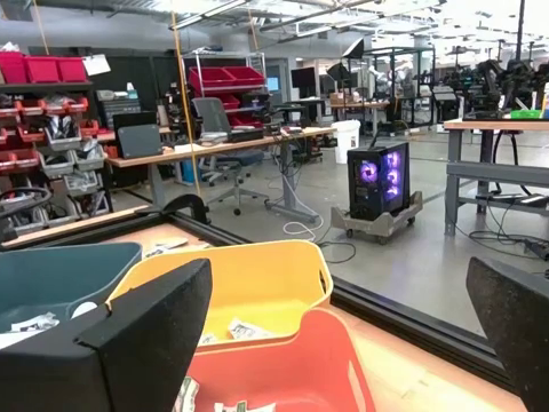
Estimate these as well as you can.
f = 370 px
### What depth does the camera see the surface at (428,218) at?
About 9.7ft.

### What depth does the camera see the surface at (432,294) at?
About 6.3ft.

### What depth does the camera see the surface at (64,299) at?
About 1.6ft.

